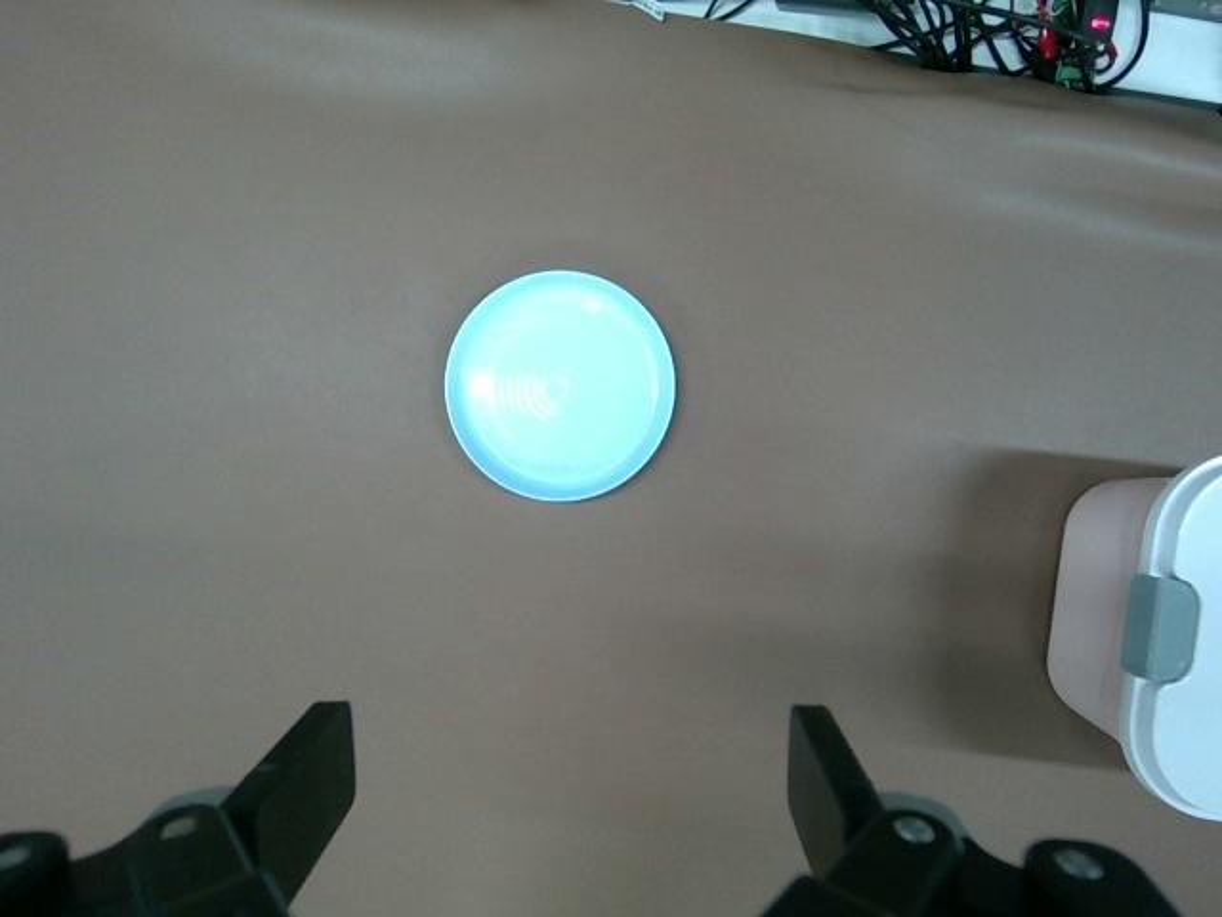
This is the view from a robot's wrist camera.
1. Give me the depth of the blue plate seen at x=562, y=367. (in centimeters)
60.8 cm
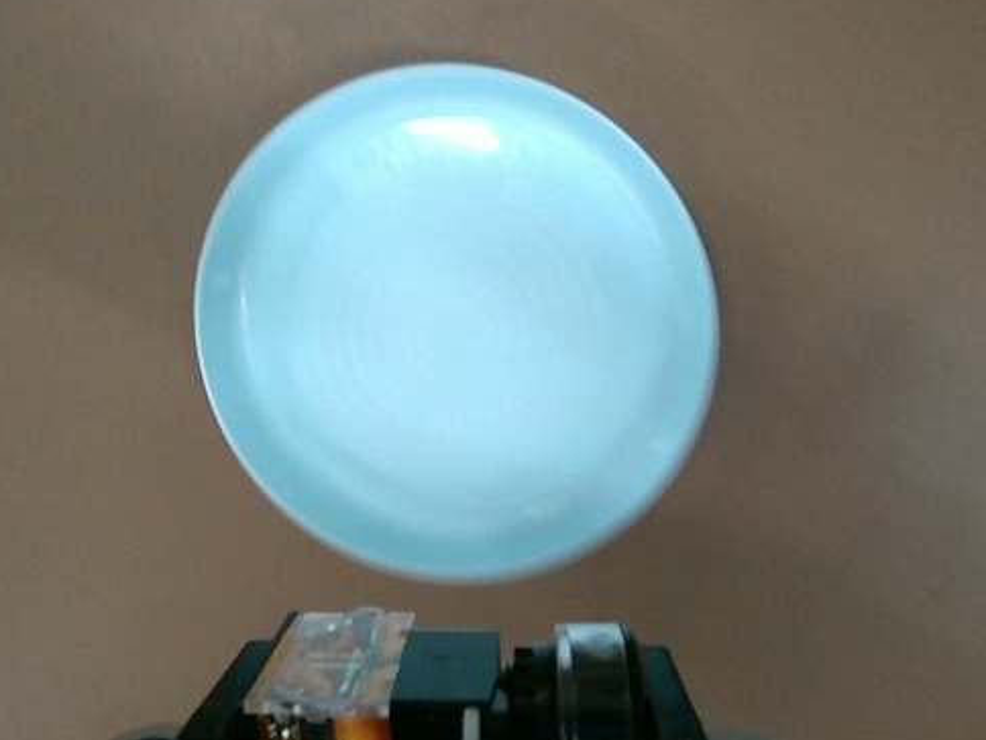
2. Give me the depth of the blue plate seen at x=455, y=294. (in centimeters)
28.9 cm
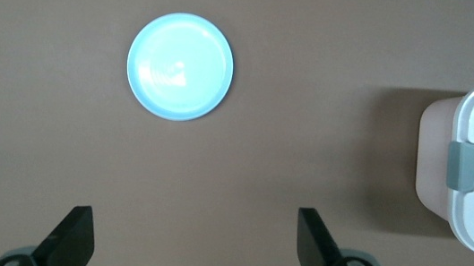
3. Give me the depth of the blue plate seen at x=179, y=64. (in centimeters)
61.7 cm
